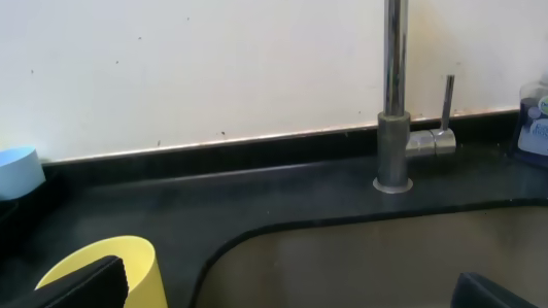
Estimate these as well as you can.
1. Estimate how far from the lens the faucet @ (394, 78) is. No need to be exact. Don't use digits.
thirty-five centimetres
2. Say whether the surface at (272, 28) is located less than 82 centimetres from the camera that shot this. (yes/no)
yes
3. If I'm looking through this camera, how far away is the surface at (301, 167)? No need to be exact. Don't use digits.
forty-eight centimetres
4. Depth of the yellow cup @ (146, 307) from the viewer? No need to be exact. Don't use digits.
twenty-two centimetres
5. From the camera, how far is the surface at (129, 42)? No need to be exact. Don't use digits.
forty-five centimetres
6. The surface at (324, 296) and the surface at (137, 216): which one is nearer to the camera?
the surface at (324, 296)
7. Next, the distance between the yellow cup @ (146, 307) and the faucet @ (394, 78). No need to be exact. Don't use digits.
thirty-one centimetres
8. Guess how far the surface at (415, 45) is from the lens. No need to be exact. Don't use digits.
forty-four centimetres
